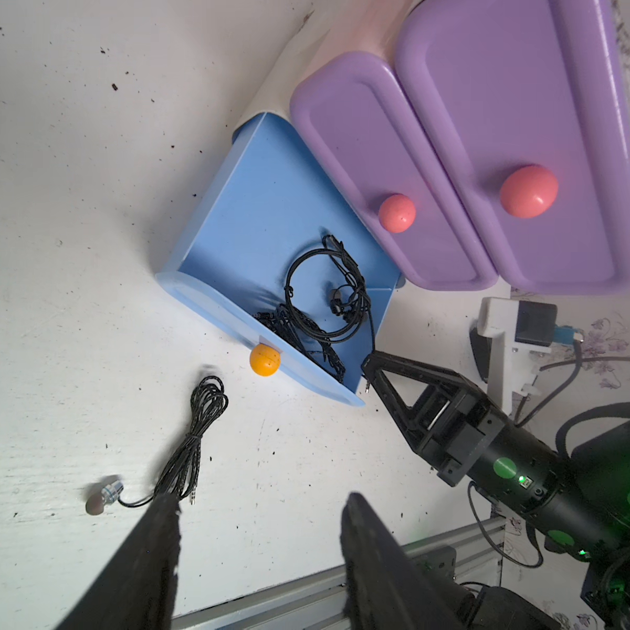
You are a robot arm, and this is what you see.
Is it false or true that the pink knob at column 528, row 191 lies on the side of the orange knob at column 266, row 359 opposite the right? Format: JSON
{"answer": "false"}

If the pink knob at column 528, row 191 is handed over to where the orange knob at column 266, row 359 sits, which way does it travel in the image, left or right? Format: JSON
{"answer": "left"}

Centered and lined up on top of the pink knob at column 528, row 191, would the purple drawer at column 354, row 119 extend past both ends of it? Format: JSON
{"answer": "yes"}

If they were matching objects, which would take up more pixels in this wrist-camera shot, the orange knob at column 266, row 359 or the pink knob at column 528, row 191? Format: JSON
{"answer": "the pink knob"}

If you index the photo as a matrix with rows counted from the top, does the pink knob at column 528, row 191 sit in a later row than the orange knob at column 266, row 359? Format: JSON
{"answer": "no"}

